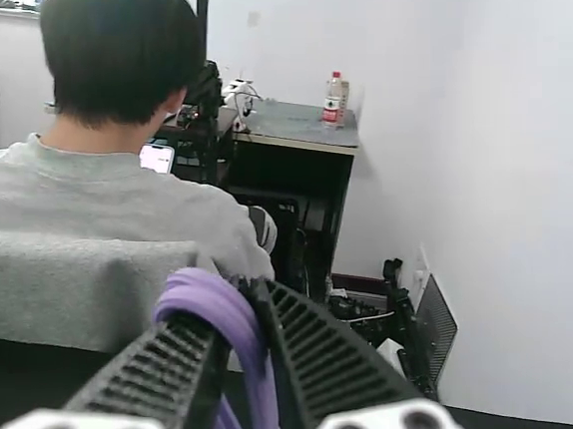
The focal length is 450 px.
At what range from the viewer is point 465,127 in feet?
4.485

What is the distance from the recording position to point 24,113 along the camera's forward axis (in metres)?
1.914

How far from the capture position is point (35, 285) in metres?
0.521

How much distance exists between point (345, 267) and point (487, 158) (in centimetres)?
94.3

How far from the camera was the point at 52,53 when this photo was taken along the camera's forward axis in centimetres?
53.8

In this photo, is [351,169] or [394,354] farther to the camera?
[351,169]

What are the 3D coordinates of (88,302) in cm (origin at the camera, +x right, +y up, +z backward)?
(-23.5, -10.5, -53.7)

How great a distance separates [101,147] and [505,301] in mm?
869

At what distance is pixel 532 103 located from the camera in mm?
982

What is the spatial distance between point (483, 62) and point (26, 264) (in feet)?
4.105

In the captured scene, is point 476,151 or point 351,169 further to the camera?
point 351,169

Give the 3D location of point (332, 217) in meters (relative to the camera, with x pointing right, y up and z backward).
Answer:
(0.203, -0.015, -1.978)

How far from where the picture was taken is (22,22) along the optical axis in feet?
5.931

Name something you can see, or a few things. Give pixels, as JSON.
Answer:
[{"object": "purple pouch", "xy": [215, 314]}]

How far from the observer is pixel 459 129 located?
1417 mm

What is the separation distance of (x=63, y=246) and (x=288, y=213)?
1363 millimetres

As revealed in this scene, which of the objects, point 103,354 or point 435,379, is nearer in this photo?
point 103,354

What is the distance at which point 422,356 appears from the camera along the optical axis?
1.398 metres
